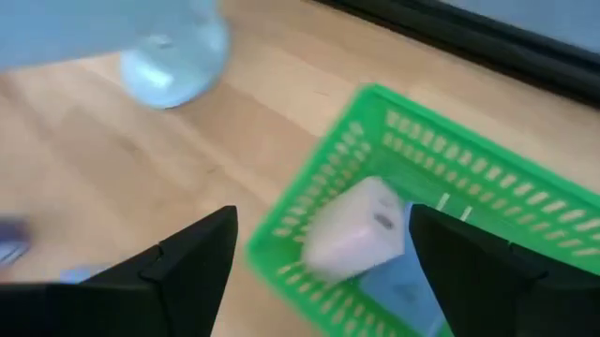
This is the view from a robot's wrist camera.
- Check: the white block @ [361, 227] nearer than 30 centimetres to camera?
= Yep
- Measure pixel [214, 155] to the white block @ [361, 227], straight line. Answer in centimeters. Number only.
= 13.9
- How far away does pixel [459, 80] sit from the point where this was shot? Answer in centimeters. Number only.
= 20.4
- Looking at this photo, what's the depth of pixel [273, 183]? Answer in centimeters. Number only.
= 21.9
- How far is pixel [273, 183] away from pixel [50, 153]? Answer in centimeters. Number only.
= 22.8
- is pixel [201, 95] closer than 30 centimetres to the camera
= Yep
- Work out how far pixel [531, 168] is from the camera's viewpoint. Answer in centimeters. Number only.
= 12.9
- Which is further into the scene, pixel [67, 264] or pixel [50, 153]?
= pixel [50, 153]
